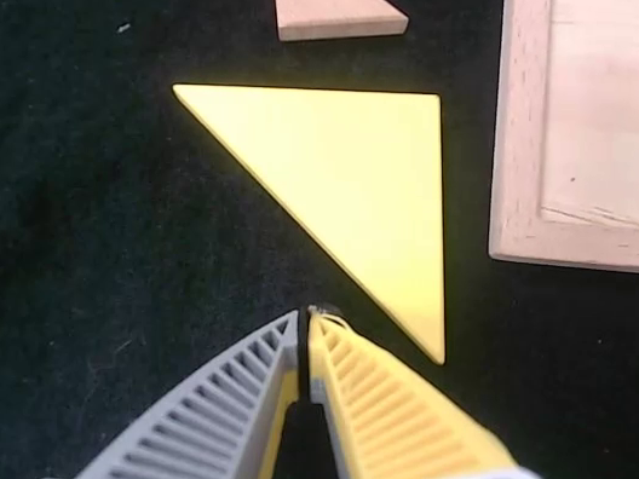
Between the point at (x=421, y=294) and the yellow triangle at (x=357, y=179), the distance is 34 mm.
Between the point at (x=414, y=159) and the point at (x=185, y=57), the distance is 66 mm.
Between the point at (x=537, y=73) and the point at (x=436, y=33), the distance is 29 mm.
